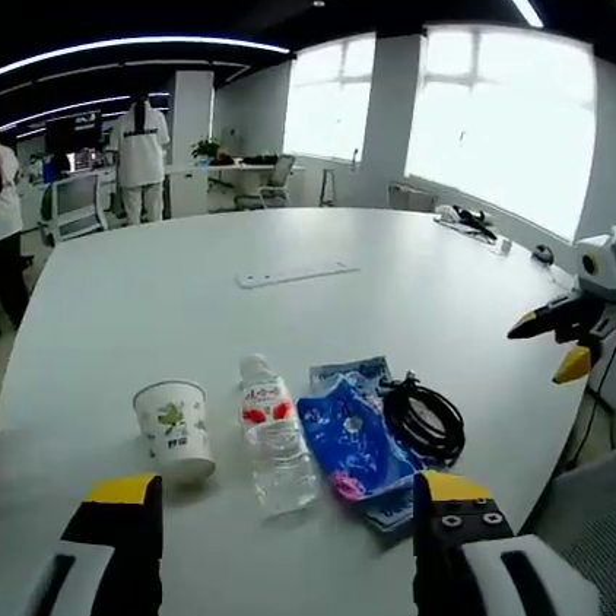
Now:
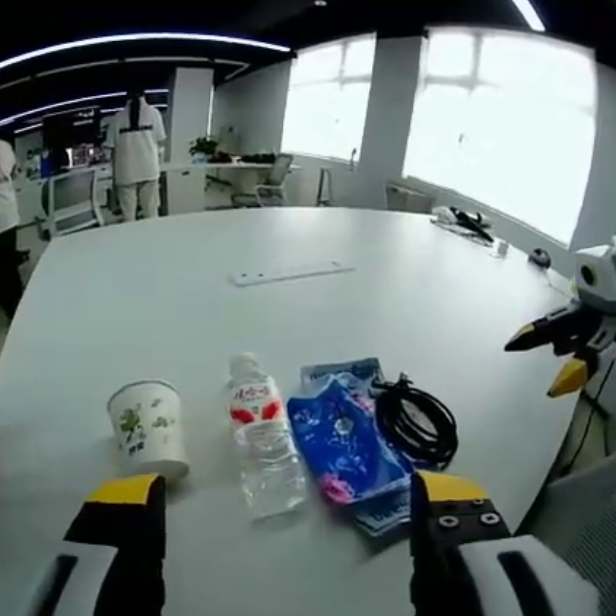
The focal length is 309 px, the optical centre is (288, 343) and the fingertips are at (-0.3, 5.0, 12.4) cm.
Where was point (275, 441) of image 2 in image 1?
[287, 440]
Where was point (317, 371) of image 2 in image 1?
[326, 371]
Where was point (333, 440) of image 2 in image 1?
[343, 438]
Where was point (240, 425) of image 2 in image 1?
[251, 425]
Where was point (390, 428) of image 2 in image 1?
[398, 426]
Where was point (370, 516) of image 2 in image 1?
[380, 512]
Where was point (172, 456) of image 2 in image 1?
[200, 453]
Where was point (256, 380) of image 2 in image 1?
[266, 380]
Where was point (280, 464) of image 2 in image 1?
[292, 463]
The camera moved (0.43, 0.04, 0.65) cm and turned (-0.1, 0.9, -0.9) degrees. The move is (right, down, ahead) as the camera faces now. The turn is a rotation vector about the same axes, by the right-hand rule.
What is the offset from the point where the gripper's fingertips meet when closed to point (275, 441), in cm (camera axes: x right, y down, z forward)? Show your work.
In image 1: (287, 440)
Lens distortion: small
With the camera's turn undone = (287, 440) rotated by (0.1, -0.9, 0.9) degrees = (281, 439)
Shift in x = 281 - 275 = 6 px, too small to triangulate
Depth by eye ≈ 24.1 cm
Right of the camera ≈ -1.1 cm
Down from the camera ≈ 7.9 cm
From the fingertips = (right, down, depth) - fingertips = (-1.1, 7.9, 24.1) - (-0.3, 5.0, 12.4) = (-0.8, 2.9, 11.7) cm
Between the fingers? no
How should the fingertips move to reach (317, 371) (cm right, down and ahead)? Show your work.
In image 1: (326, 371)
Lens distortion: small
With the camera's turn undone = (326, 371) rotated by (0.1, -0.9, 0.9) degrees = (321, 371)
Shift in x = 321 - 317 = 4 px, too small to triangulate
Depth by eye ≈ 35.7 cm
Right of the camera = (x - centre x) * depth / focal length = (317 - 288) * 35.7 / 309 = 3.4 cm
Down from the camera = (y - centre y) * depth / focal length = (371 - 343) * 35.7 / 309 = 3.2 cm
From the fingertips = (right, down, depth) - fingertips = (3.4, 3.2, 35.7) - (-0.3, 5.0, 12.4) = (3.7, -1.8, 23.3) cm
Between the fingers? no
